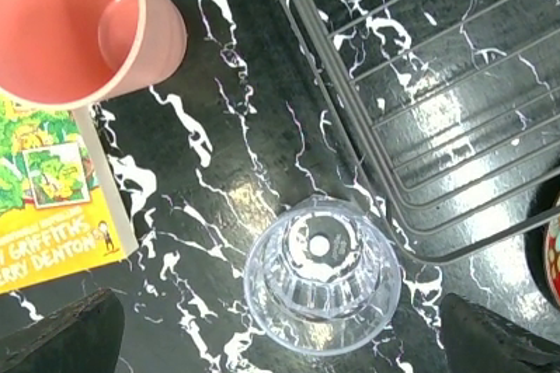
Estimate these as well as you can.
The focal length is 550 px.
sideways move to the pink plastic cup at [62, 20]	13.2 centimeters to the left
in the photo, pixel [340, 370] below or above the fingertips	below
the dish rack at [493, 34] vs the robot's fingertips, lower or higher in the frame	higher
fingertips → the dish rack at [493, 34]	27.1 centimeters
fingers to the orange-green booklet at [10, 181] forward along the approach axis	17.2 centimeters
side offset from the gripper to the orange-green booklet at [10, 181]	18.4 centimeters to the left
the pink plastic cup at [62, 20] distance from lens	31.4 centimeters
